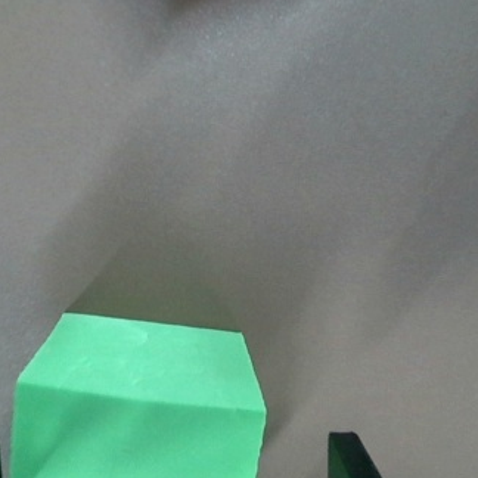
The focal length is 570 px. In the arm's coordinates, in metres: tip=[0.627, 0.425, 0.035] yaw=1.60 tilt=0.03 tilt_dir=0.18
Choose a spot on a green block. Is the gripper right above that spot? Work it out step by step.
Green block: pixel (137, 427)
Going straight down, the gripper lands at: (164, 446)
Gap right in the picture ≈ -0.006 m
Gap up in the picture ≈ 0.017 m
Picture right, in the arm's axes = (cos(yaw), sin(yaw)) = (cos(1.60), sin(1.60)) = (-0.029, 1.000)
Picture up, in the arm's axes = (-sin(yaw), cos(yaw)) = (-1.000, -0.029)
Move = gap right × picture right + gap up × picture up = -0.006 × (-0.029, 1.000) + 0.017 × (-1.000, -0.029) = (-0.017, -0.006) m
Target = tip + move = (0.627, 0.425) + (-0.017, -0.006) = (0.610, 0.419) m
Length of the move = √((-0.017)² + (-0.006)²) = 0.018 m
Lined up (within 0.02 m)? 0.018 < 0.02, so yes
